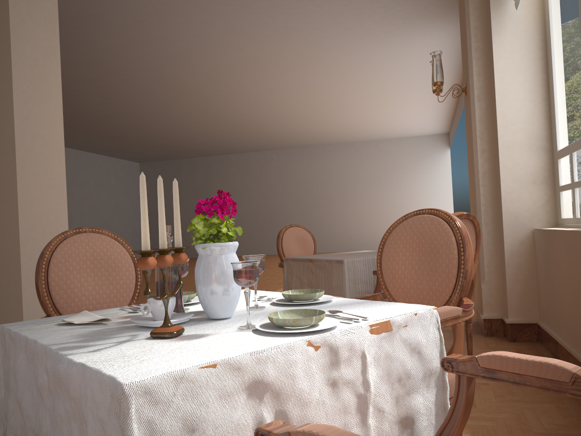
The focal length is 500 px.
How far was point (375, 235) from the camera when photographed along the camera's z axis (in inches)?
720

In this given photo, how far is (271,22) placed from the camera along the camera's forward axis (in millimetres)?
7540

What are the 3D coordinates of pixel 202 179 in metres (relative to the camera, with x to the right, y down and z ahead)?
(-3.49, -1.77, 20.04)

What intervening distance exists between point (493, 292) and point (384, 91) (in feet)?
28.8

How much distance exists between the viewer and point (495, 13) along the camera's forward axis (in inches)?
142

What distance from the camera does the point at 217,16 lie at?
7210 mm

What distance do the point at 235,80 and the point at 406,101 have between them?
190 inches

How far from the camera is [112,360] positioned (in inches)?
32.5

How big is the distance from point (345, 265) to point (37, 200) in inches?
130

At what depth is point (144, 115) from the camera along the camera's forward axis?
12.8 meters

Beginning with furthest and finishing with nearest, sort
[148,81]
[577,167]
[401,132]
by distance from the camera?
1. [401,132]
2. [148,81]
3. [577,167]

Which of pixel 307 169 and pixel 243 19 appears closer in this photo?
pixel 243 19

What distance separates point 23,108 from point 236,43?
170 inches

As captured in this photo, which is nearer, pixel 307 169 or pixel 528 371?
pixel 528 371

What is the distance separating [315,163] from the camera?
18.9 metres

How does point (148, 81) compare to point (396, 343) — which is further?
point (148, 81)

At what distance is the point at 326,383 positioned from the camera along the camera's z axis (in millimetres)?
942

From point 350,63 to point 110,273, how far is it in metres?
8.55

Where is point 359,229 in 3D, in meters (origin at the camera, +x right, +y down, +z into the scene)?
(2.52, 0.18, 18.42)

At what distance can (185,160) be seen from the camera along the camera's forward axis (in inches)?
797

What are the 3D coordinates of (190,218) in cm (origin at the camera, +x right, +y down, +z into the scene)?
(-402, -21, 2018)

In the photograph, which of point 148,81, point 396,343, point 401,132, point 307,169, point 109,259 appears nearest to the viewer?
point 396,343

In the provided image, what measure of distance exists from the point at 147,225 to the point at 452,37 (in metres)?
8.77
